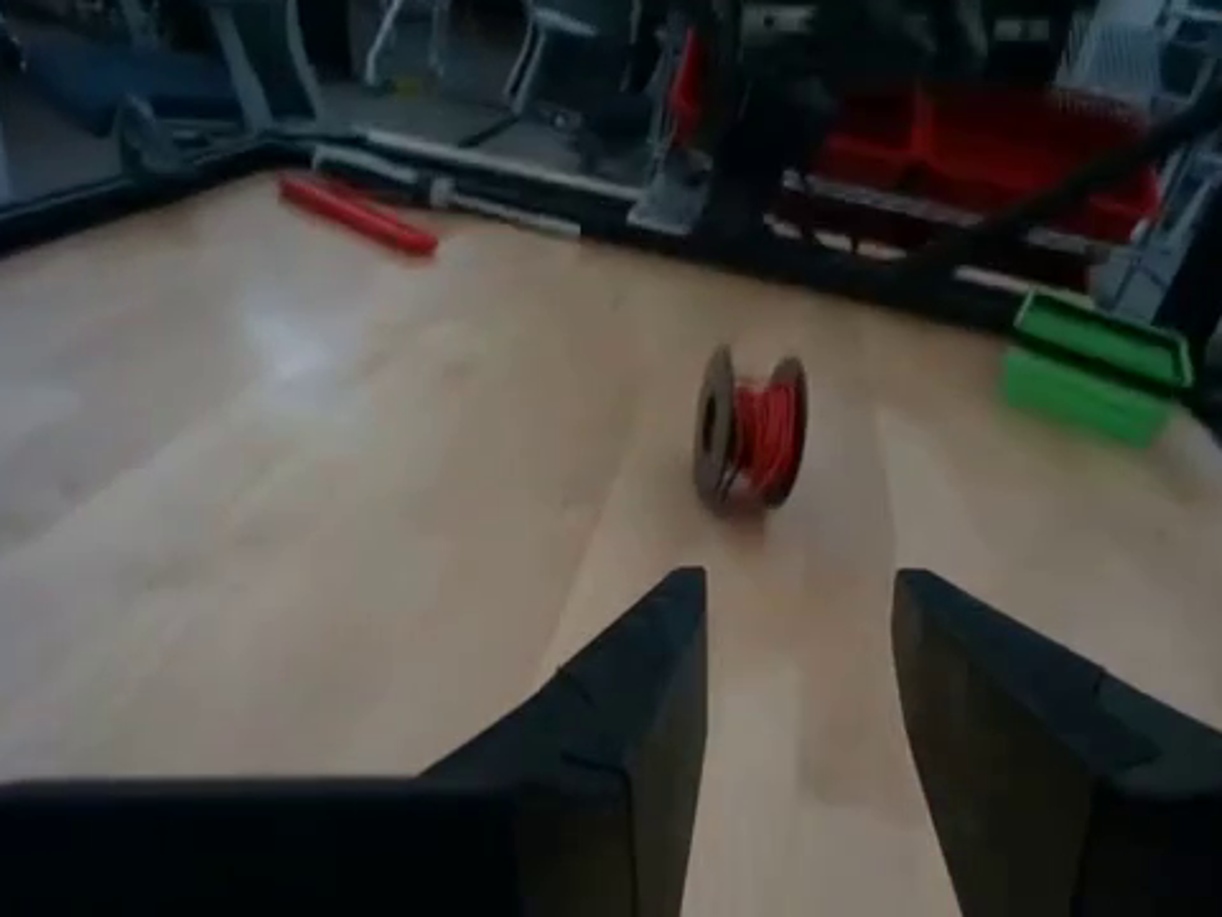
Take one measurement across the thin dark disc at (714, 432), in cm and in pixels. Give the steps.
Real span ~ 7.0 cm
Edges: (709, 504), (721, 347)
Span in pixels = sqrt((721 - 709)**2 + (504 - 347)**2) = 157 px
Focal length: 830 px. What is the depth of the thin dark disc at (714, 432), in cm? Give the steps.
Depth = focal length * real span / span in pixels = 830 * 7.0 / 157 = 37.0 cm
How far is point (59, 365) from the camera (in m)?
0.358
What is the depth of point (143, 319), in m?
0.404
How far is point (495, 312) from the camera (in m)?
0.499
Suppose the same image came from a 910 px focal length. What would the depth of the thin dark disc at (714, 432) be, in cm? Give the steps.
Depth = focal length * real span / span in pixels = 910 * 7.0 / 157 = 40.6 cm
